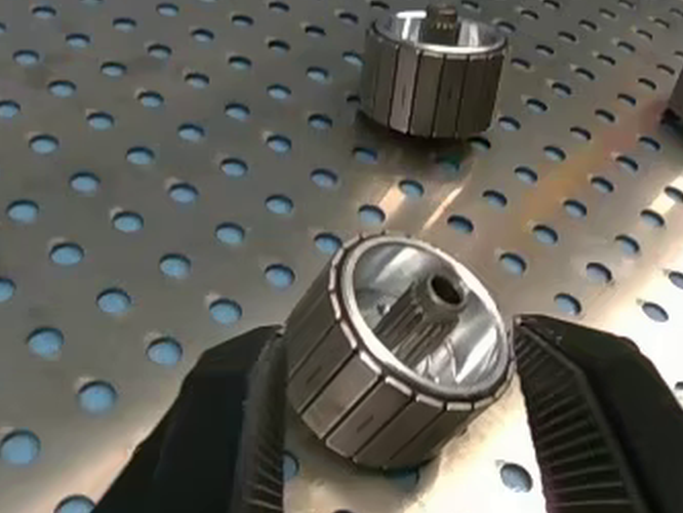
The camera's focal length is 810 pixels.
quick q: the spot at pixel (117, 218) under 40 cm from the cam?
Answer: yes
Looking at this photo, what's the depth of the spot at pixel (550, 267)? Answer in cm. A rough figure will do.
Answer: about 20 cm
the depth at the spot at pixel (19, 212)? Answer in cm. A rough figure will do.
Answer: about 17 cm
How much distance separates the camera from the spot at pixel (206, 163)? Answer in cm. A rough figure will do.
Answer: about 20 cm
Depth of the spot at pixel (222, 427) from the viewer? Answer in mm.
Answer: about 74 mm
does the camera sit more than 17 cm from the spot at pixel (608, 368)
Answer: no
